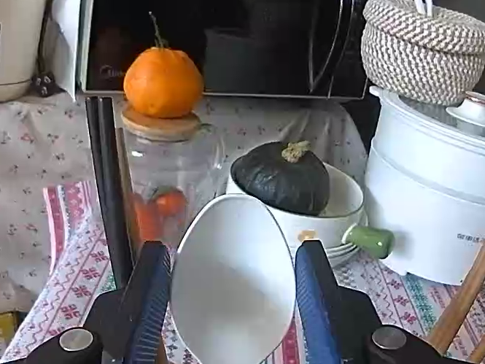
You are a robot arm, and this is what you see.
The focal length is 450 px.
1. Straight-line distance, the white cooker at (464,168) to the squash at (282,175)? Roughly is fine. Answer in a sentence.
The distance is about 18 centimetres.
2. What's the minimum gripper opening that fits around the squash at (282,175)? Roughly is fine. Tell me briefly.
Somewhere near 10 centimetres.
3. I'm trying to tell which is farther from the camera, the squash at (282,175) or the white spoon. Answer in a sentence.
The more distant is the squash.
